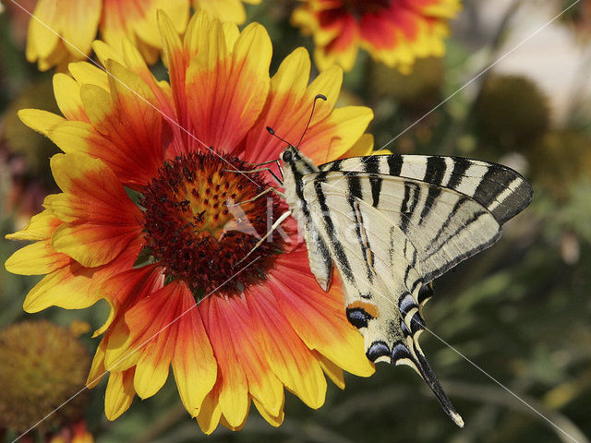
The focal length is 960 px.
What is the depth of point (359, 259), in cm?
17.8
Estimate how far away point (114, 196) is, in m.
0.164
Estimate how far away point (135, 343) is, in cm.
15.6
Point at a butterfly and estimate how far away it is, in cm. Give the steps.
Location: (397, 236)
Endpoints: (394, 156), (458, 425)
Size in the image = sqrt((458 - 394)**2 + (425 - 156)**2) = 277 px
Real size ~ 4.9 cm
Distance = focal length * real size / size in the image = 960 * 4.9 / 277 = 17.0 cm
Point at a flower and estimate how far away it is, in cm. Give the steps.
Location: (190, 225)
Endpoints: (161, 15), (231, 428)
Size in the image = sqrt((231 - 161)**2 + (428 - 15)**2) = 419 px
Real size ~ 7.5 cm
Distance = focal length * real size / size in the image = 960 * 7.5 / 419 = 17.2 cm
